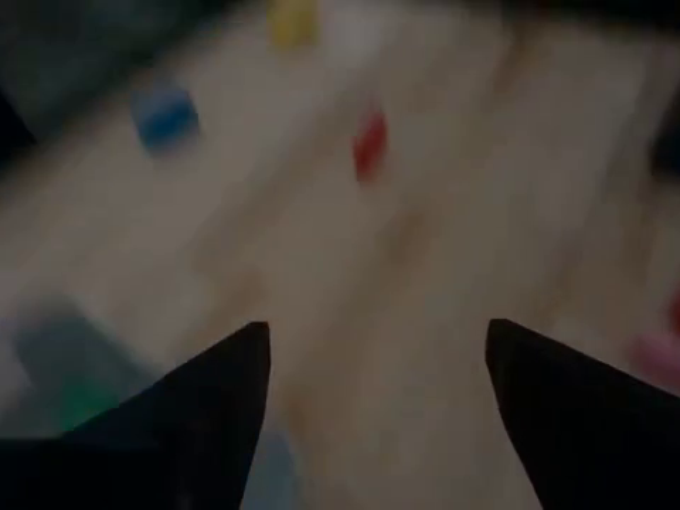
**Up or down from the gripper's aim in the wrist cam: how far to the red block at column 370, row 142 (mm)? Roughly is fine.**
11 millimeters up

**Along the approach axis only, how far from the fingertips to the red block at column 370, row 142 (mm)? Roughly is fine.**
349 millimeters

